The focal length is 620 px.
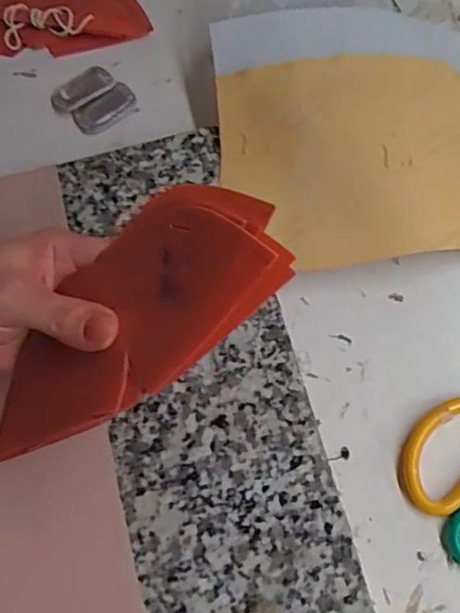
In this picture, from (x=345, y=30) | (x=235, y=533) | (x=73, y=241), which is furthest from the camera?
(x=345, y=30)

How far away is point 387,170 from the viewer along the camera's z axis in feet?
1.327

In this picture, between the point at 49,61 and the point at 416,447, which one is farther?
the point at 49,61

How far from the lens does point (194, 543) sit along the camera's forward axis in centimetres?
36.6

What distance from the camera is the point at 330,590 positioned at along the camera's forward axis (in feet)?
1.153

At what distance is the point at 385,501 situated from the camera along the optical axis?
15.20 inches

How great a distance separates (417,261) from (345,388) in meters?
0.105

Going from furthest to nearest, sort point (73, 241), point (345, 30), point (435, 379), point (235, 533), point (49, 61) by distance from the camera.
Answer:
1. point (49, 61)
2. point (345, 30)
3. point (435, 379)
4. point (235, 533)
5. point (73, 241)

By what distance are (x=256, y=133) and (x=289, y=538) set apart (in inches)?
10.41

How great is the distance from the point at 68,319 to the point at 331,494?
18.3cm

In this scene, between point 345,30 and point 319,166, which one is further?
point 345,30

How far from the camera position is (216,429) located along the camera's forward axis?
0.384 meters

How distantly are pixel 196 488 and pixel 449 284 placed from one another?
0.713 feet

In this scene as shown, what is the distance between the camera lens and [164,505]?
37.3 cm

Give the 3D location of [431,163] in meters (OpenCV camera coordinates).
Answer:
(0.141, -0.100, 0.418)

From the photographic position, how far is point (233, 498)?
1.218ft

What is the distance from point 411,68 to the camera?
431 millimetres

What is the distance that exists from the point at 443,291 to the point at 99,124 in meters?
0.289

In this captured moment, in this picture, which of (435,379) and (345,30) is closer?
(435,379)

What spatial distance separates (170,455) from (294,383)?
8.5cm

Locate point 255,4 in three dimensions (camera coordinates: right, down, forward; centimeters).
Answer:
(1.9, -22.9, 45.2)

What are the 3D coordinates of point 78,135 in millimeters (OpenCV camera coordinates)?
(-117, -135, 487)

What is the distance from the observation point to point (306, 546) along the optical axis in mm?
359
